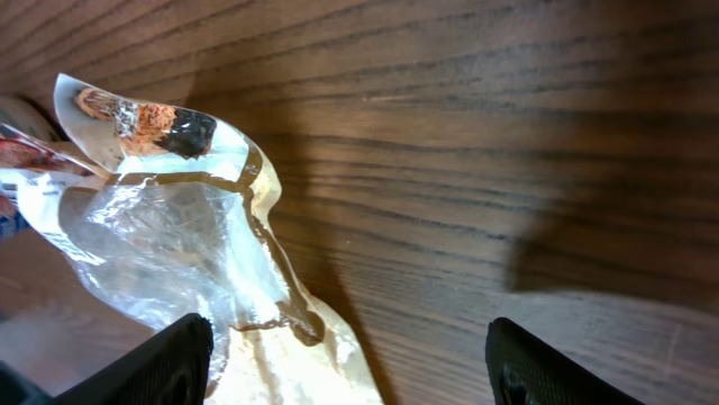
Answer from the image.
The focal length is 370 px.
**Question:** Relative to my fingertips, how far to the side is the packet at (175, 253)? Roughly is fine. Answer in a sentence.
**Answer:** To line the gripper up with the packet at (175, 253), it needs to move 0.06 metres to the left.

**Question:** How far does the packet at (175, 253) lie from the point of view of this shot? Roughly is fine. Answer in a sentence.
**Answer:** From the lens, the packet at (175, 253) is about 0.13 metres away.

